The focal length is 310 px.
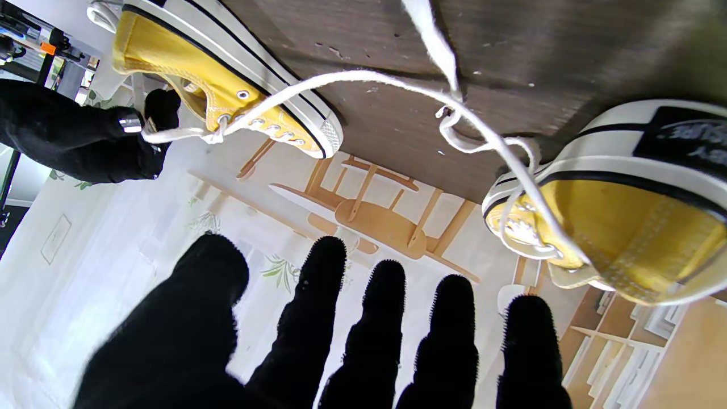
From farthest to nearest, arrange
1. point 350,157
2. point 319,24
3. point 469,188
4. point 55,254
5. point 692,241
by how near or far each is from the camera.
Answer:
point 55,254 > point 350,157 > point 469,188 > point 319,24 > point 692,241

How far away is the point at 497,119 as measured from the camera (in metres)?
0.180

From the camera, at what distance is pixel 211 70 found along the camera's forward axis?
0.203 metres

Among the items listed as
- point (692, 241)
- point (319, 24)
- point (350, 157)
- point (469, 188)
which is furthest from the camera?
point (350, 157)

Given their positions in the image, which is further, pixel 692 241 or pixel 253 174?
pixel 253 174

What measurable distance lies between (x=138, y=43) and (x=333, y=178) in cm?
37.0

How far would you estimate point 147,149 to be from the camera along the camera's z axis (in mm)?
275

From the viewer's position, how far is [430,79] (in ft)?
0.569

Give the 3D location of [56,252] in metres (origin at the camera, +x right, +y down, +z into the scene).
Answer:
(-0.763, 0.082, 0.789)

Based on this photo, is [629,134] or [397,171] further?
[397,171]

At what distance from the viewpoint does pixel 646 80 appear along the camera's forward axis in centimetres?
10.8

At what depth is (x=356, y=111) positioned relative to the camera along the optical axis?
11.45 inches

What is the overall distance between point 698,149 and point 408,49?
4.66 inches

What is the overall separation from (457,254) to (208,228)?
1.546ft

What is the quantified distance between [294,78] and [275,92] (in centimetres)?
3.1

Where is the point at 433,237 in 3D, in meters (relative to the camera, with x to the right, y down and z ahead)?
(0.118, 0.025, 0.450)

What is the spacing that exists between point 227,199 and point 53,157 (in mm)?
369

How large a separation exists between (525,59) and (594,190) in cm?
5.8

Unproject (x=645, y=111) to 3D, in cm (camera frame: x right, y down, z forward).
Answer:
(10.6, -4.0, 11.1)

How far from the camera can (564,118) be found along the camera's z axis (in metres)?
0.150

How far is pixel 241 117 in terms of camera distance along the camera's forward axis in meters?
0.241

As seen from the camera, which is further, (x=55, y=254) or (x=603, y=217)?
(x=55, y=254)

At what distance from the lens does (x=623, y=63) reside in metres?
0.105
